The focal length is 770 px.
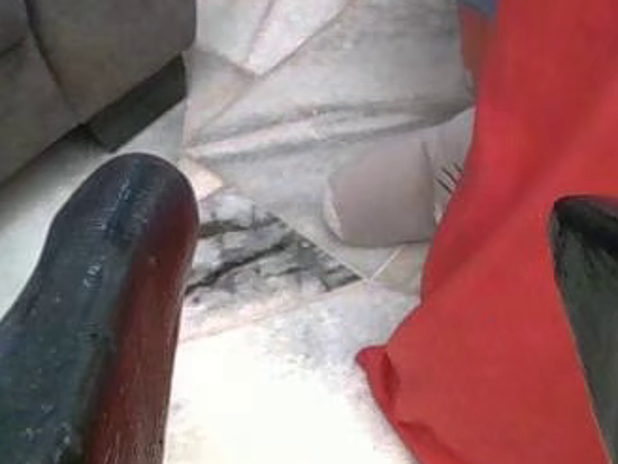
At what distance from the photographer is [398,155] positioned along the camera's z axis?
2.406 ft

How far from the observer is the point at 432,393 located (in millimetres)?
587

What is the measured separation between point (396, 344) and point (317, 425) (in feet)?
0.436

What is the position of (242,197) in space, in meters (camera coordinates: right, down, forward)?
(-0.073, -0.039, 0.832)

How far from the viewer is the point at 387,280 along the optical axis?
0.757m

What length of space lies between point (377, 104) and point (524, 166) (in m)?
0.479

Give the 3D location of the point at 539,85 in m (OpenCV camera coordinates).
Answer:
(0.120, -0.076, 0.392)

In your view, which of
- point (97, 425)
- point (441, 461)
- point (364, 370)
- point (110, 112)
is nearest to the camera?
point (97, 425)

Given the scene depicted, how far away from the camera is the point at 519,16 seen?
39.4 cm

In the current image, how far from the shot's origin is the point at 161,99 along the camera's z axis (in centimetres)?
89.2

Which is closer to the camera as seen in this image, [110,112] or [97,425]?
[97,425]

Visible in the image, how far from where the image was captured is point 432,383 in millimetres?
581

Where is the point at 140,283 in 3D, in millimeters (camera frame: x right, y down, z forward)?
(-16, 5, 75)

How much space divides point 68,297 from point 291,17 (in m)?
0.957

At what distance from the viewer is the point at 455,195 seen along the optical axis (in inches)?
19.33

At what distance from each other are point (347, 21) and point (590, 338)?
3.007ft

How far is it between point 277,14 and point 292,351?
1.556 feet

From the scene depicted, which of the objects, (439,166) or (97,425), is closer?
(97,425)

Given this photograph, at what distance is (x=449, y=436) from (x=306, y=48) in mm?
530

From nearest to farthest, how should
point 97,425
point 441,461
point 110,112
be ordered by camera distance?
point 97,425 → point 441,461 → point 110,112

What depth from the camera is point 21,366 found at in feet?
0.207

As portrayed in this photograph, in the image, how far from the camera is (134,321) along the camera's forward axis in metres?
0.071

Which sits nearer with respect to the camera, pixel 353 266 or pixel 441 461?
pixel 441 461
